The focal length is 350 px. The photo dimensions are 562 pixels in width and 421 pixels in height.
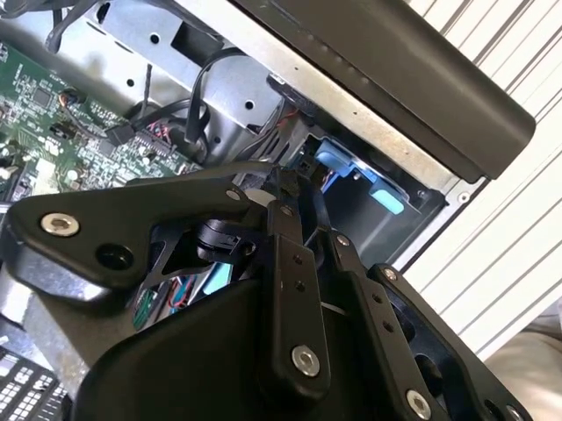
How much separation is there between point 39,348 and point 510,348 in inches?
25.44

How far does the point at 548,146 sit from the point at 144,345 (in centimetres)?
37.8

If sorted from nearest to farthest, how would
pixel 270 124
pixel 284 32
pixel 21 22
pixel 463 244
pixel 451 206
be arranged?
pixel 284 32 < pixel 451 206 < pixel 270 124 < pixel 21 22 < pixel 463 244

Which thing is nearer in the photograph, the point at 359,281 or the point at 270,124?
the point at 359,281

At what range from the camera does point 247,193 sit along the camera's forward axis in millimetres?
124

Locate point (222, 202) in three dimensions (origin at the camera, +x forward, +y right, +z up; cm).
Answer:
(10.4, -1.7, 0.2)

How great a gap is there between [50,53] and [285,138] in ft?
0.70

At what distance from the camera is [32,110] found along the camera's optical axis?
0.897 ft

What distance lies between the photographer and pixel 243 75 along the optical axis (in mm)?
195

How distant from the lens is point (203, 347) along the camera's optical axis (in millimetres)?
65

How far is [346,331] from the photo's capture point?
85 millimetres

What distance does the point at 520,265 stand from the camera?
1.181ft

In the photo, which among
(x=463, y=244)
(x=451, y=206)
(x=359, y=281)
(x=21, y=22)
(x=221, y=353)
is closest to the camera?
(x=221, y=353)

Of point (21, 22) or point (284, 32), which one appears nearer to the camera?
point (284, 32)

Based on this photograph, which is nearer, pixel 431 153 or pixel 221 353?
pixel 221 353

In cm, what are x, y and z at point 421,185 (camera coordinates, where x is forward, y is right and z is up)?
(15.9, 6.5, 1.1)

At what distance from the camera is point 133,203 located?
0.275 ft

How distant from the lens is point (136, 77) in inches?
10.98

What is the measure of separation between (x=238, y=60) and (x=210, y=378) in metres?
0.17

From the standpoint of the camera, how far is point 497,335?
1.301 ft

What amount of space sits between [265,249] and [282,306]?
2.3cm

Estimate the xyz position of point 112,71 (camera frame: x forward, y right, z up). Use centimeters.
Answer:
(27.6, -13.4, 11.1)

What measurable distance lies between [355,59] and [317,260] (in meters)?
0.07
